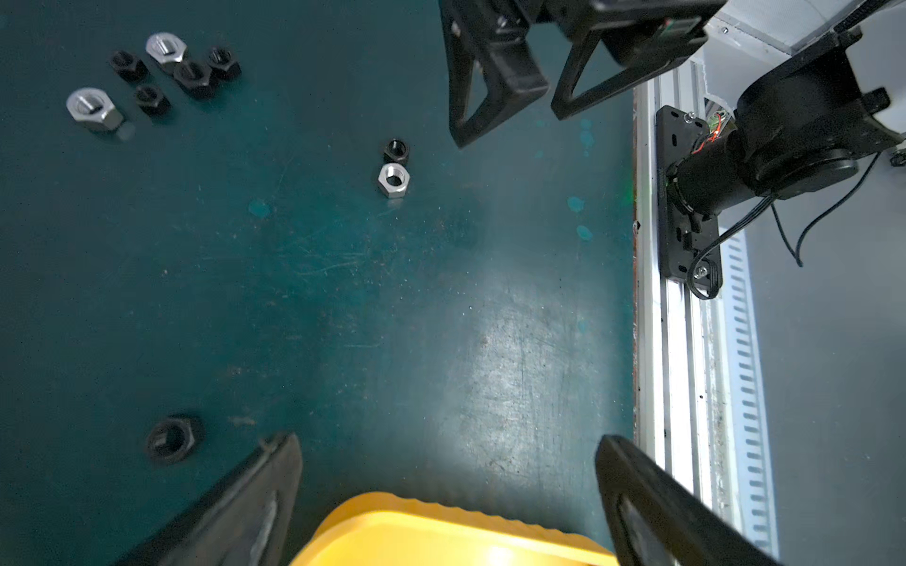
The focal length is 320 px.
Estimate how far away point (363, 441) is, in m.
0.22
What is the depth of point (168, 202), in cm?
22.0
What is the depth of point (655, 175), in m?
0.34
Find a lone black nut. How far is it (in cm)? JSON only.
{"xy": [173, 439], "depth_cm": 19.2}
